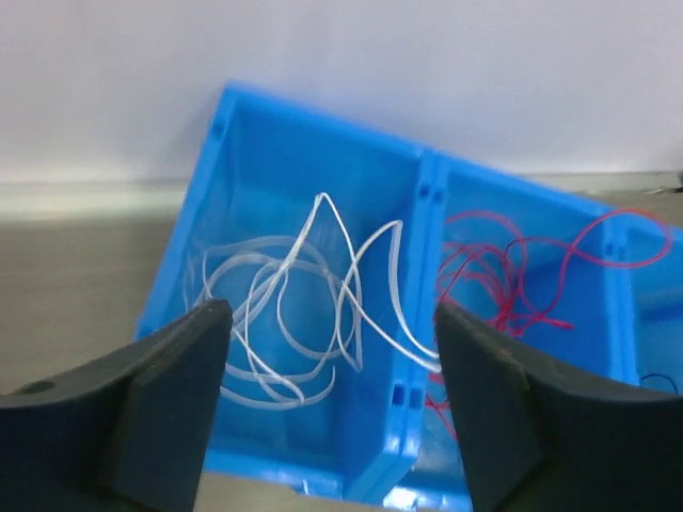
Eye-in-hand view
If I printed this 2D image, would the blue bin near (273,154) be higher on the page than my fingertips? Yes.
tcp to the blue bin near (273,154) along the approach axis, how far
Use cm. 17.9 centimeters.
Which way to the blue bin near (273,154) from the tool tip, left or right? Left.
